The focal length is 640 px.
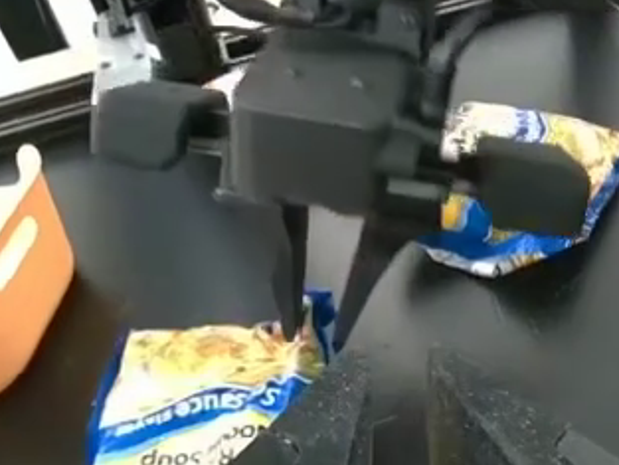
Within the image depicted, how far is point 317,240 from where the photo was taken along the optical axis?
390 mm

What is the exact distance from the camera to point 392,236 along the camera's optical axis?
247mm

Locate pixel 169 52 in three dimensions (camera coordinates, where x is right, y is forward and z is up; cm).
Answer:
(-11.2, 52.6, 14.4)

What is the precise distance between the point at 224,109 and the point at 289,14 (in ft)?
0.177

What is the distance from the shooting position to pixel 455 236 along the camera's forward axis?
13.57 inches

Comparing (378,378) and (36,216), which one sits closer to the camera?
(378,378)

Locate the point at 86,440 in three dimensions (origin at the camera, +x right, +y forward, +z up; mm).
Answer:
(-109, 314, -102)

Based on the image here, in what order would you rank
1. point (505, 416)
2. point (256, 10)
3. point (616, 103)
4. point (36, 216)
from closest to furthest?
point (505, 416) < point (256, 10) < point (36, 216) < point (616, 103)

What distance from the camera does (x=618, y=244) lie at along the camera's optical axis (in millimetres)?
341

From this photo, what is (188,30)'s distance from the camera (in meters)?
0.519

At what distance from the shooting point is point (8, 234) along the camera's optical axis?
33.3 centimetres

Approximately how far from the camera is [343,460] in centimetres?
6.5

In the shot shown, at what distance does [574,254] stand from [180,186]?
26.3cm

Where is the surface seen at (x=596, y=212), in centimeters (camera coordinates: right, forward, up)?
(14.6, 32.0, 1.0)

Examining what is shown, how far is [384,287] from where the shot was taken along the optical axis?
1.154 ft

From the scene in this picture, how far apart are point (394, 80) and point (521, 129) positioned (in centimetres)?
18.2

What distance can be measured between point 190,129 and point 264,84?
0.198 feet

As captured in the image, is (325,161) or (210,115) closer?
(325,161)

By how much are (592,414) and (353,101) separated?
0.183 metres

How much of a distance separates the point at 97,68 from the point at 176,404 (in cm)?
38.1

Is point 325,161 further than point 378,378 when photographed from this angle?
No

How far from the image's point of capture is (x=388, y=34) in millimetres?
221

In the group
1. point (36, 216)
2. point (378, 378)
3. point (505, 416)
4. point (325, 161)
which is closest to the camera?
point (505, 416)
